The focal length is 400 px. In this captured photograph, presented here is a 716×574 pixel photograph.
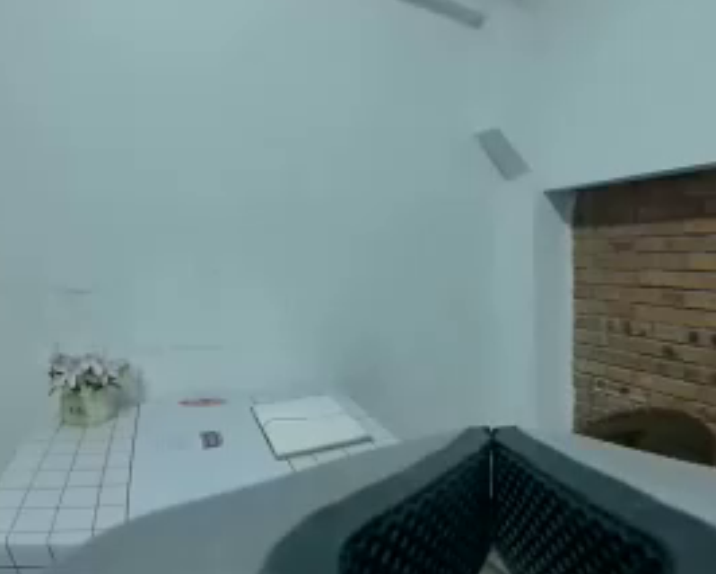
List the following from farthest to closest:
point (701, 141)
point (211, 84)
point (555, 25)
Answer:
point (555, 25)
point (211, 84)
point (701, 141)

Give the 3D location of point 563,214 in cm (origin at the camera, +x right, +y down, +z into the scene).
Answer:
(79.8, -27.9, 143.1)

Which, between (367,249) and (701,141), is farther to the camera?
(367,249)

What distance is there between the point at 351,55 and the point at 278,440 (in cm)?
116.7

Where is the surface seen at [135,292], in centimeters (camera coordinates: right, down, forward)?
(-61.1, 2.5, 112.8)

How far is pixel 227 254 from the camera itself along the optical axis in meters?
1.205

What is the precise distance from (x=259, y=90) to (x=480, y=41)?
90.8cm

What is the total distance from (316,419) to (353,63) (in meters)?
1.099

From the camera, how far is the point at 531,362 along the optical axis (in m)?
1.429

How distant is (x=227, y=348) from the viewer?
122.1 cm

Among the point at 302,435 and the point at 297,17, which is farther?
the point at 297,17

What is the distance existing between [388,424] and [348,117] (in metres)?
1.043

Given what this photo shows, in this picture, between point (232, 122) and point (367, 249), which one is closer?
point (232, 122)

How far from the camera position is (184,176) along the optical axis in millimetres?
1142

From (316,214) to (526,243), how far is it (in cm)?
77.5

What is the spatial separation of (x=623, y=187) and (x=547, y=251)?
1.243ft

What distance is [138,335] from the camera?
3.728 ft

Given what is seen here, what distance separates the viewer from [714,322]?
91.1 cm

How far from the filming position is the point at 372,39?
127.9 centimetres

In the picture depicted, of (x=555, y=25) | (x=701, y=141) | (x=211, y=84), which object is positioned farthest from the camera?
(x=555, y=25)

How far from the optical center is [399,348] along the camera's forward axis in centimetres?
140.7

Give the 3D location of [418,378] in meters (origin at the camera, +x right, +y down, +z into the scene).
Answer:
(0.204, 0.327, 1.436)

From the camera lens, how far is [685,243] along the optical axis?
98.9 cm
